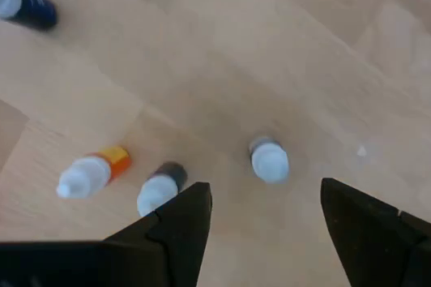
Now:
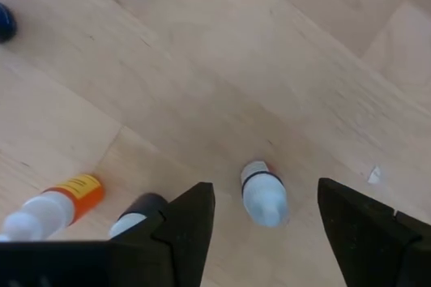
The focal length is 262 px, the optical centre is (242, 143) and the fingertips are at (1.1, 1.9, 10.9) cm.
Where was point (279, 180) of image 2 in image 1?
[282, 148]
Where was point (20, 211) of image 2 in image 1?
[73, 169]
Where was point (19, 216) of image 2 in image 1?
[73, 172]
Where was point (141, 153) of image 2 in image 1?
[161, 128]
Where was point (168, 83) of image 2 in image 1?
[185, 67]
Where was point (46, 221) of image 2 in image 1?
[93, 179]
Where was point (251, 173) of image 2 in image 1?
[258, 143]
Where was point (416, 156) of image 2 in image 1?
[398, 133]
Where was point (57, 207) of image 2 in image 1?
[101, 168]
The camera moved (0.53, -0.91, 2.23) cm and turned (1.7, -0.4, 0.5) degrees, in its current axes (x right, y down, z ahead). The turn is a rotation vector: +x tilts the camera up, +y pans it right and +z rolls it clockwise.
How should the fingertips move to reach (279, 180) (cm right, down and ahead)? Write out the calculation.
Match in image 1: (282, 148)
Lens distortion: small
Without the rotation = (282, 148) rotated by (-1.7, 0.4, -0.5) degrees = (284, 155)
Parallax in y = 155 - 180 = -25 px
Pixels from centre = 155 - 143 = 12 px
Depth = (focal length · move down - pixels from centre · move ahead) / parallax = (262 · (-0.91) - 12 · 2.23) / (-25) = (-238.42 - 26.76) / (-25) = -265.18 / (-25) = 10.6 cm
Right of the camera = (x - centre x) · depth / focal length = (279 - 242) · 10.6 / 262 = 1.5 cm
Down from the camera = (y - centre y) · depth / focal length = (180 - 143) · 10.6 / 262 = 1.5 cm
From the fingertips = (right, down, depth) - fingertips = (1.5, 1.5, 10.6) - (1.1, 1.9, 10.9) = (0.4, -0.4, -0.3) cm
Between the fingers? yes
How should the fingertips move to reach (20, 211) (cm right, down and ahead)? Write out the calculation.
Match in image 1: (73, 169)
Lens distortion: small
Without the rotation = (73, 169) rotated by (-1.7, 0.4, -0.5) degrees = (75, 178)
Parallax in x = 75 - 20 = 55 px
Pixels from centre = 75 - 242 = -167 px
Depth = (focal length · move right - pixels from centre · move ahead) / parallax = (262 · 0.53 - (-167) · 2.23) / 55 = (138.86 - (-372.41)) / 55 = 511.27 / 55 = 9.3 cm
Right of the camera = (x - centre x) · depth / focal length = (20 - 242) · 9.3 / 262 = -7.9 cm
Down from the camera = (y - centre y) · depth / focal length = (211 - 143) · 9.3 / 262 = 2.4 cm
From the fingertips = (right, down, depth) - fingertips = (-7.9, 2.4, 9.3) - (1.1, 1.9, 10.9) = (-9.0, 0.5, -1.6) cm
Between the fingers? no
